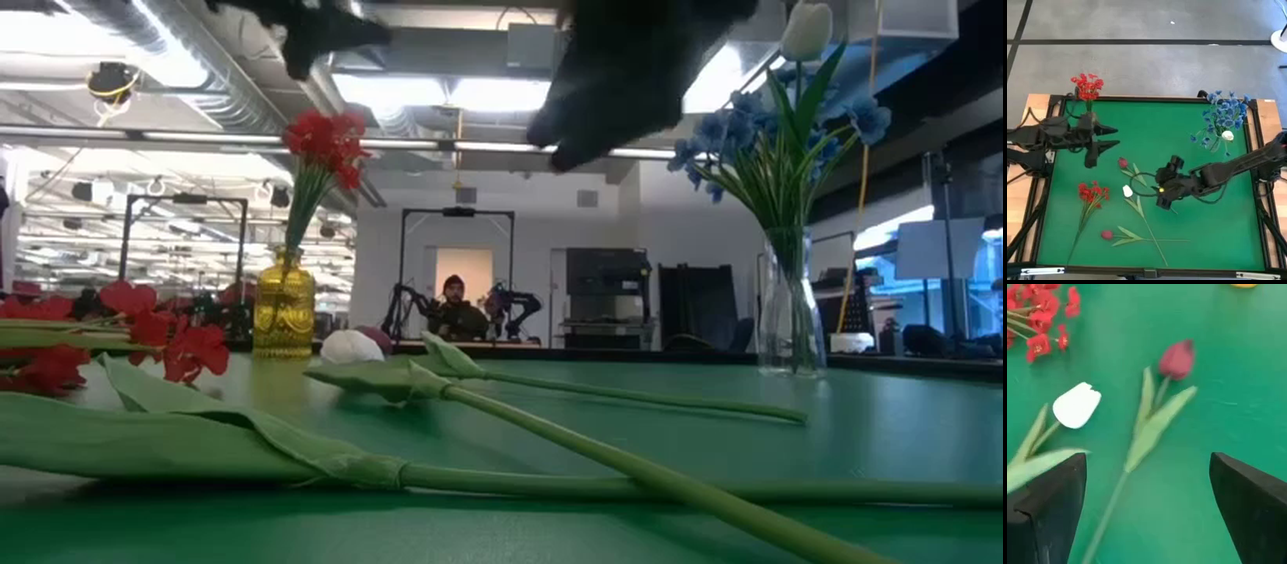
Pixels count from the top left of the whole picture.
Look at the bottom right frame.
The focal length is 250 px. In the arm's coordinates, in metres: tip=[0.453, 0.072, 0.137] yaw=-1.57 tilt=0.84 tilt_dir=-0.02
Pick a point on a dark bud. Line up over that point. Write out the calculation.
Dark bud: pixel (1177, 359)
Spot straight below the gripper: (1131, 512)
Offset right in the picture ~ 0.048 m
Offset up in the picture ~ 0.151 m
Picture right, in the arm's axes = (cos(yaw), sin(yaw)) = (cos(-1.57), sin(-1.57)) = (0.001, -1.000)
Picture up, in the arm's axes = (-sin(yaw), cos(yaw)) = (1.000, 0.001)
Move = offset right * picture right + offset up * picture up = 0.048 * (0.001, -1.000) + 0.151 * (1.000, 0.001) = (0.151, -0.048) m
Target = tip + move = (0.453, 0.072) + (0.151, -0.048) = (0.604, 0.024) m
Distance to move = sqrt(0.151**2 + (-0.048)**2) = 0.158 m
Lined up before the move (within 0.02 m)? 0.158 >= 0.02, so no
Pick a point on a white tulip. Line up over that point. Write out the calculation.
White tulip: pixel (1077, 404)
Spot straight below the gripper: (1131, 512)
Offset right in the picture ~ -0.054 m
Offset up in the picture ~ 0.096 m
Picture right, in the arm's axes = (cos(yaw), sin(yaw)) = (cos(-1.57), sin(-1.57)) = (0.001, -1.000)
Picture up, in the arm's axes = (-sin(yaw), cos(yaw)) = (1.000, 0.001)
Move = offset right * picture right + offset up * picture up = -0.054 * (0.001, -1.000) + 0.096 * (1.000, 0.001) = (0.096, 0.054) m
Target = tip + move = (0.453, 0.072) + (0.096, 0.054) = (0.549, 0.126) m
Distance to move = sqrt(0.096**2 + 0.054**2) = 0.110 m
Lined up before the move (within 0.02 m)? 0.110 >= 0.02, so no
